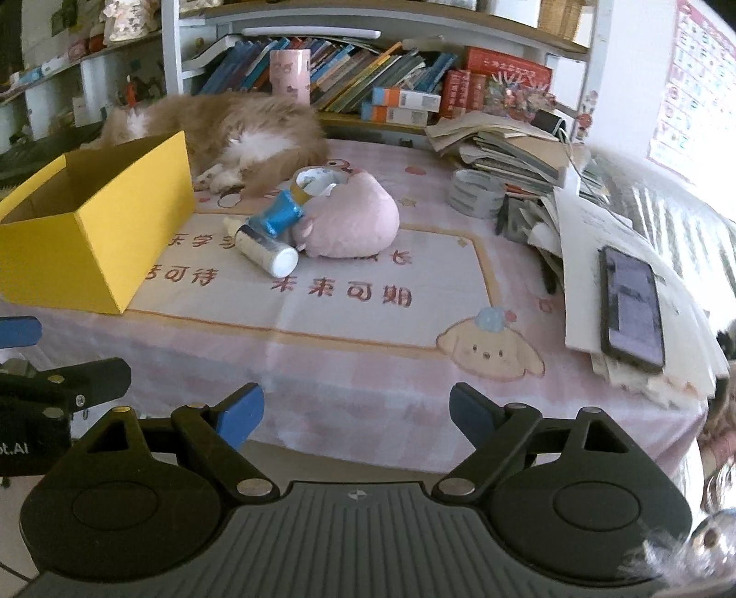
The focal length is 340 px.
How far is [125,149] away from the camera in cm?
35.4

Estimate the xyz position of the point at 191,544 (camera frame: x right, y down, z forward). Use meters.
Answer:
(-0.025, 0.037, 0.039)

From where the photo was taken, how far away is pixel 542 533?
0.130 feet

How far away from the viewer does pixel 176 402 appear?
32.0 cm

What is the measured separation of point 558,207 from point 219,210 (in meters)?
0.45

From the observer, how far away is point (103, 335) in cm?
26.8

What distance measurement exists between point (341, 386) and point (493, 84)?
691mm

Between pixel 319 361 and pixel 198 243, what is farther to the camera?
pixel 198 243

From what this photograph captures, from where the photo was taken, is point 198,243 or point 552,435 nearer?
point 552,435

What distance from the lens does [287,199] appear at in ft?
1.05

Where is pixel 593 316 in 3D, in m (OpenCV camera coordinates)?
(0.226, 0.011, 0.269)

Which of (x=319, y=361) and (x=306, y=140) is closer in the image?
(x=319, y=361)

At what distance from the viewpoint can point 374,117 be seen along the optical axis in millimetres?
664

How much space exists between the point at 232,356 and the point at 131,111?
1.783 feet

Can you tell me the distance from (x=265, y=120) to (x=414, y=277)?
1.260 ft

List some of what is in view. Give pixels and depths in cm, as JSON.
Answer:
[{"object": "white bottle", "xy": [267, 251], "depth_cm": 31.4}, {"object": "cat", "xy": [239, 134], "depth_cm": 48.6}]

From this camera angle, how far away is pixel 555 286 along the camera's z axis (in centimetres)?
34.7

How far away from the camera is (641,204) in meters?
0.66
